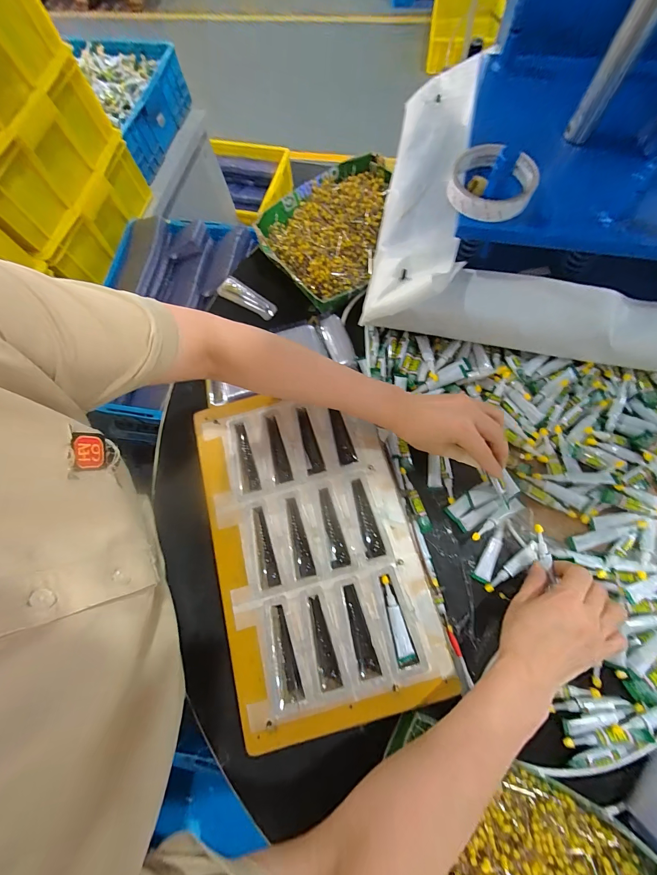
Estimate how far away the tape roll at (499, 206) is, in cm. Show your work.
Edge pixels: (447, 184), (538, 184)
Real size ≈ 10.2 cm
Size in pixels = 538 - 447 = 91 px
Focal length ≈ 320 px
Distance = focal length × real size / size in pixels = 320 × 10.2 / 91 = 35.9 cm
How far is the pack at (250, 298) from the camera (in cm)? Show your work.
Edge pixels: (221, 284), (276, 313)
Real size ≈ 10.2 cm
Size in pixels = √((276 - 221)² + (313 - 284)²) = 62 px
Distance = focal length × real size / size in pixels = 320 × 10.2 / 62 = 52.6 cm
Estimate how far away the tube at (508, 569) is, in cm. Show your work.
Edge pixels: (486, 590), (536, 544)
Real size ≈ 8.0 cm
Size in pixels = √((536 - 486)² + (590 - 544)²) = 68 px
Distance = focal length × real size / size in pixels = 320 × 8.0 / 68 = 37.6 cm
